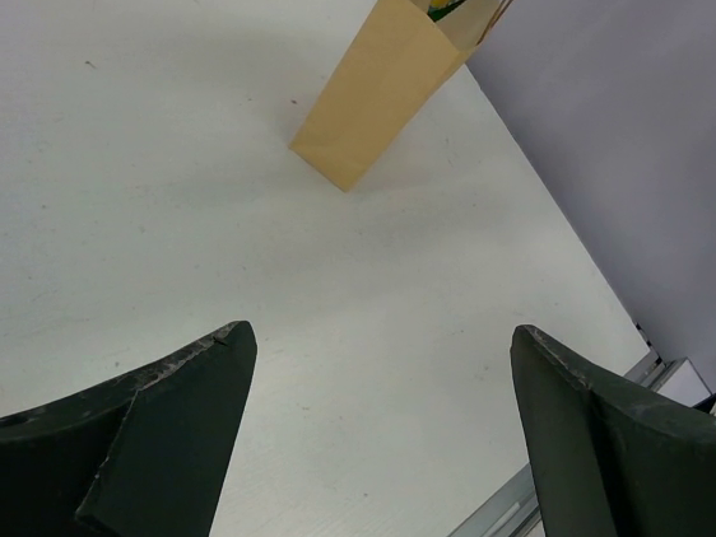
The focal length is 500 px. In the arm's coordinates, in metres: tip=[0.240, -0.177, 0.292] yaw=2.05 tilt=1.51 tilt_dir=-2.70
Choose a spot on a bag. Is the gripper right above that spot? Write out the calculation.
Bag: pixel (403, 56)
Spot straight below the gripper: (176, 498)
Gap right in the image ≈ 0.063 m
Gap up in the image ≈ 0.334 m
Image right, in the arm's axes = (cos(yaw), sin(yaw)) = (cos(2.05), sin(2.05)) = (-0.461, 0.887)
Image up, in the arm's axes = (-sin(yaw), cos(yaw)) = (-0.887, -0.461)
Move = gap right * image right + gap up * image up = 0.063 * (-0.461, 0.887) + 0.334 * (-0.887, -0.461) = (-0.325, -0.098) m
New position = tip + move = (0.240, -0.177) + (-0.325, -0.098) = (-0.085, -0.275) m
Distance to move = sqrt((-0.325)^2 + (-0.098)^2) = 0.339 m
Lined up (within 0.02 m)? 0.339 >= 0.02, so no
